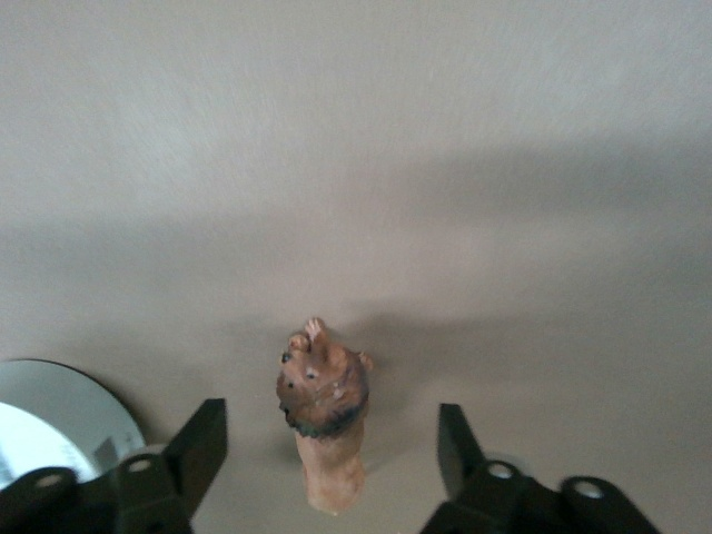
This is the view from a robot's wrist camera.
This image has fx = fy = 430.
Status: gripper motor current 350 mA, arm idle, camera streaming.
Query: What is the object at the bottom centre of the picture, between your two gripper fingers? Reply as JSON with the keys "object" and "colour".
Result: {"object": "small animal figurine", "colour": "brown"}
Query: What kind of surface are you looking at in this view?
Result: It is a plain, smooth, pale greyish-beige surface with soft shadows across it.
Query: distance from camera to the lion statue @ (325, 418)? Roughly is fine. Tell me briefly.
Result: The depth of the lion statue @ (325, 418) is 15 centimetres.
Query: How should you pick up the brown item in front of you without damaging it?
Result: I should close my gripper slowly around its sides and use only light force, since its small sculpted details could chip.
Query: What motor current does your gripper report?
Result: My gripper reports a motor current of 350 mA.
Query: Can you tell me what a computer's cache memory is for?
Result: Cache memory keeps recently or frequently used data close to the processor so it can be reached faster than from main memory.
